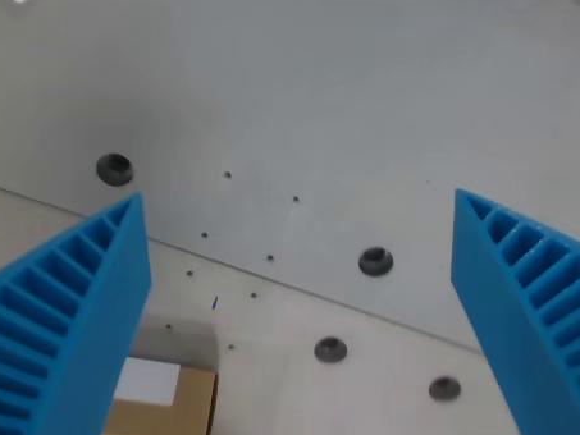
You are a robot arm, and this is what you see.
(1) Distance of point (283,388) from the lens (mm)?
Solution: 437 millimetres
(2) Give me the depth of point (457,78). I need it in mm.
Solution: 358 millimetres
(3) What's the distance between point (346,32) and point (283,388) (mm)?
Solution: 201 millimetres
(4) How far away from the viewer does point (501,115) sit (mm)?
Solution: 366 millimetres
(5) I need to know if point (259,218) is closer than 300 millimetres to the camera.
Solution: No
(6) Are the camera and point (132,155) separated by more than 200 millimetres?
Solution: Yes
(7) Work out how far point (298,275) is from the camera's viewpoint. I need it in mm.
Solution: 405 millimetres
